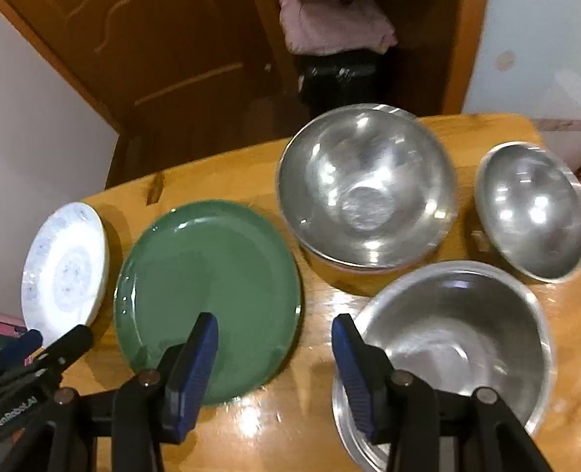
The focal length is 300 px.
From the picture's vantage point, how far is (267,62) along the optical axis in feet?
3.550

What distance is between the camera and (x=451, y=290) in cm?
16.9

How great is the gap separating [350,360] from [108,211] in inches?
13.23

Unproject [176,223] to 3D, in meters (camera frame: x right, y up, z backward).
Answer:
(-0.104, 0.012, -0.260)

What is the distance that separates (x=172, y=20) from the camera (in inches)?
32.18

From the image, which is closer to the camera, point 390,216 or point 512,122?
point 390,216

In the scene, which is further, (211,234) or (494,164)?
(211,234)

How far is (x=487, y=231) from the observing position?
164mm

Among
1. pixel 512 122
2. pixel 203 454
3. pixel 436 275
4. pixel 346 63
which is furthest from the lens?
pixel 346 63

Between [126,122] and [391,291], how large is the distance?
150.1 centimetres

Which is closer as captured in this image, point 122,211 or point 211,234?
point 211,234

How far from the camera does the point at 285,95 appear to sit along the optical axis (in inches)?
48.23

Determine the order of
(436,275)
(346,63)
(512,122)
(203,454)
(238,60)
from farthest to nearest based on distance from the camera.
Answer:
1. (238,60)
2. (346,63)
3. (512,122)
4. (203,454)
5. (436,275)

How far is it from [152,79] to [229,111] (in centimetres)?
38.7

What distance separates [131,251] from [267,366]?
167mm

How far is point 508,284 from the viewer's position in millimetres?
152

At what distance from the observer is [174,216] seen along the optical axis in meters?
0.261

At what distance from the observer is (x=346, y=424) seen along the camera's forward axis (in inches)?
5.83

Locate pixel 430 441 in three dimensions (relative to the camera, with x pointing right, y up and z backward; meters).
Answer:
(0.032, -0.045, -0.050)

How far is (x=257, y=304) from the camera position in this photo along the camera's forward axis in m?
0.225

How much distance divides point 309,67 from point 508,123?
601 millimetres

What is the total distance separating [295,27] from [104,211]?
66.2cm

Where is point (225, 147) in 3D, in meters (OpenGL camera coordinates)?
(-0.267, 0.367, -1.186)
